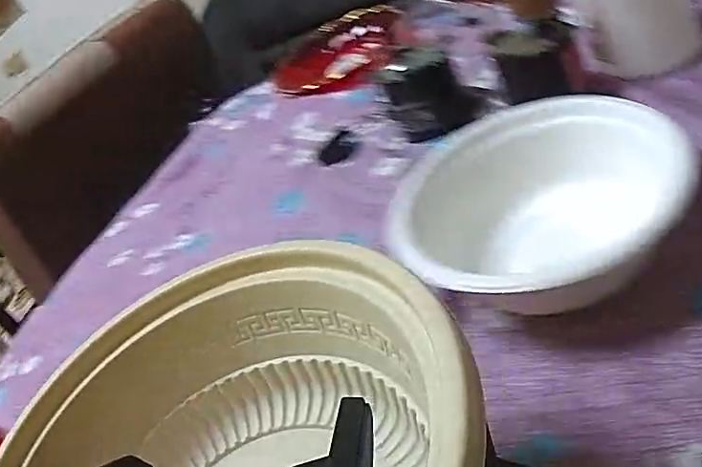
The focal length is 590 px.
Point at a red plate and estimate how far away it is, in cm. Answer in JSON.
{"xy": [339, 49], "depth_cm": 67.5}
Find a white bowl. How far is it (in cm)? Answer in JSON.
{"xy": [545, 203], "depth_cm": 29.4}
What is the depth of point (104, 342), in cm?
17.4
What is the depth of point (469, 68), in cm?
49.0
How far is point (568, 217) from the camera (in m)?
0.28
